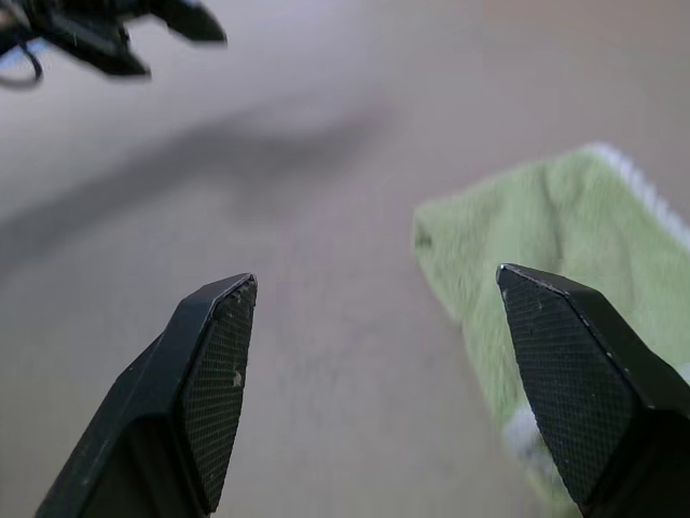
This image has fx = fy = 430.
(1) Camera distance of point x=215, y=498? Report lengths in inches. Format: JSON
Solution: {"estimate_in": 2.8}
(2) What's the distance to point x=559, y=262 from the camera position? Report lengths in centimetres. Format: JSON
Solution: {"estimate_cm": 22.1}
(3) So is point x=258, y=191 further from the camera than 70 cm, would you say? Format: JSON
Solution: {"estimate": false}
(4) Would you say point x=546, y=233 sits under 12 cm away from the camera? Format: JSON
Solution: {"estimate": false}
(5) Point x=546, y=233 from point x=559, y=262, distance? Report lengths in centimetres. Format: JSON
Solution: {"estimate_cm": 2.0}
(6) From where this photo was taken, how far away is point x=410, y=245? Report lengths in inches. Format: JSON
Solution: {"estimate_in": 9.5}
